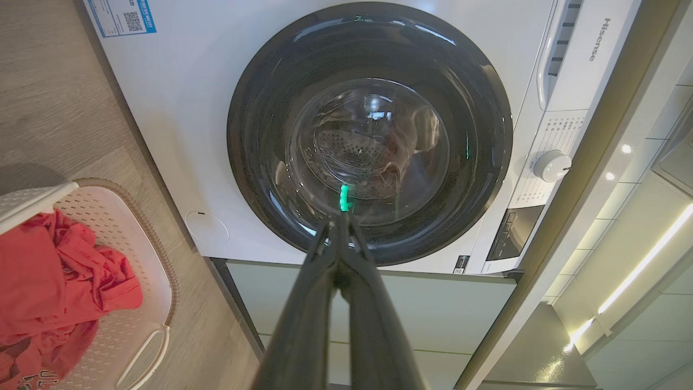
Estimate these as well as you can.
how far away is point (202, 267) from point (552, 115)
(Unit: cm) Use a full sentence.
The Euclidean distance from point (552, 115) to point (202, 267) measures 90.9 cm.
Identify the one closer to the camera: point (48, 196) or point (461, 239). Use a full sentence.
For point (48, 196) versus point (461, 239), closer to the camera is point (48, 196).
Is point (626, 196) nearer the camera than point (273, 142), or is it the reverse? Use a full sentence.
Comparing point (626, 196) and point (273, 142), the smaller distance from the camera belongs to point (273, 142).
How far from the camera would you say point (349, 28) is? (Unit: cm) Use a full sentence.
From the lens, point (349, 28) is about 34.4 cm away.
